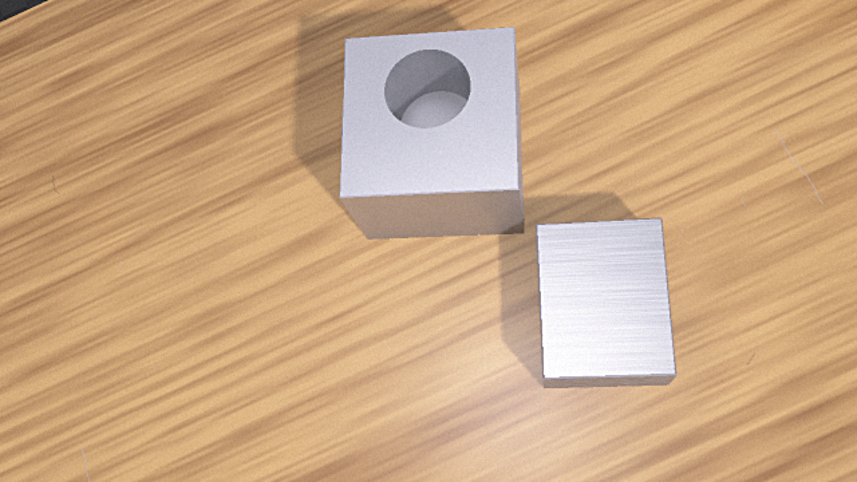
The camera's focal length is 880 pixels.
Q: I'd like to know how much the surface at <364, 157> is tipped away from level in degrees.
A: about 0 deg
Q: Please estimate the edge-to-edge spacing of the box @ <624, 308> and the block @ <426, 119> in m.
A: about 0.007 meters
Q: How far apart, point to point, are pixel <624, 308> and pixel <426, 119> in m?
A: about 0.117 meters
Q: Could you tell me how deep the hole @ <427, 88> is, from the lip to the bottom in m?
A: about 0.036 meters
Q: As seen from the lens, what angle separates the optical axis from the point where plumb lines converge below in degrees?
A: about 19 deg
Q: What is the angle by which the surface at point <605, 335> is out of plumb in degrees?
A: about 90 deg
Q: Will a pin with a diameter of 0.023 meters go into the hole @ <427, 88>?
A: yes
